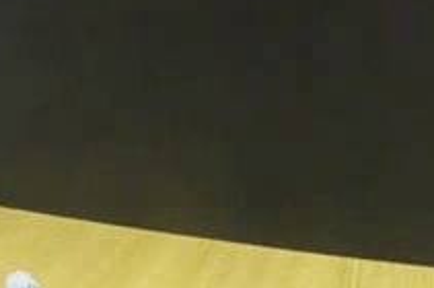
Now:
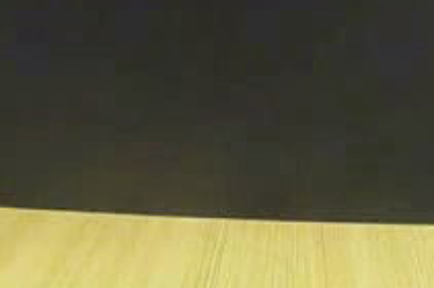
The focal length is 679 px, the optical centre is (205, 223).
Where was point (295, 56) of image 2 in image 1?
out of view
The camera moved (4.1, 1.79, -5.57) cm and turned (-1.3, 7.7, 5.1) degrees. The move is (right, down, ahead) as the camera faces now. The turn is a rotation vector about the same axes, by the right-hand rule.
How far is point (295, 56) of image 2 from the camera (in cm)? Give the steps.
Match in image 1: out of view, so can't triangulate
Estimated depth ~ 55.6 cm
